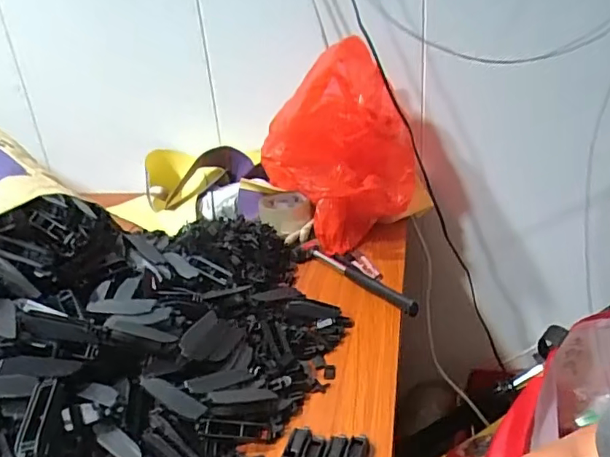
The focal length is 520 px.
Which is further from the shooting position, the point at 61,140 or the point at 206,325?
the point at 61,140

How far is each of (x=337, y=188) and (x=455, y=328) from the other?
0.544m

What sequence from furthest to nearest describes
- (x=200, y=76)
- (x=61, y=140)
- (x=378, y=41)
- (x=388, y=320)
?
(x=61, y=140) → (x=200, y=76) → (x=378, y=41) → (x=388, y=320)

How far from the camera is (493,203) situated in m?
1.089

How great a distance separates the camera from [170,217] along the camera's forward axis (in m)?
1.019

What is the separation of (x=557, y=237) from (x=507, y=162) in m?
0.212

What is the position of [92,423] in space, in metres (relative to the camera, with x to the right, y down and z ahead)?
(-0.182, 0.168, 0.461)

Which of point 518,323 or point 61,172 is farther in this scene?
point 61,172

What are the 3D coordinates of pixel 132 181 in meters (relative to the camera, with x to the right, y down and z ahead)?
(-0.437, -0.119, 1.355)

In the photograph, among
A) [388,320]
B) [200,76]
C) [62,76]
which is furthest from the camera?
[62,76]

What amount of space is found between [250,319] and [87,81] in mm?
710

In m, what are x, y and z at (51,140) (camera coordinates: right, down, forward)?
(-0.584, -0.205, 1.245)

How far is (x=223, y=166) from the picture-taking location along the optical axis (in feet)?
3.558

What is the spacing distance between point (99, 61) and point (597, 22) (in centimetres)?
92.9

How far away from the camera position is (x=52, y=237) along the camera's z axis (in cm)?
60.3

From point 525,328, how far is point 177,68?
90.0 cm

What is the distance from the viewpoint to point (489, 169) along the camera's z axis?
1068 mm

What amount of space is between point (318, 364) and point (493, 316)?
2.148 ft

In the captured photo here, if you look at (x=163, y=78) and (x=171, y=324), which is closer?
(x=171, y=324)

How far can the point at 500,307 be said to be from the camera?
1131mm

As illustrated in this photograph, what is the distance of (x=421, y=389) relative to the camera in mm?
1175

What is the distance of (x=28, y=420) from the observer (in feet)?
1.427

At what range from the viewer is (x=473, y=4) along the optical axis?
729 mm
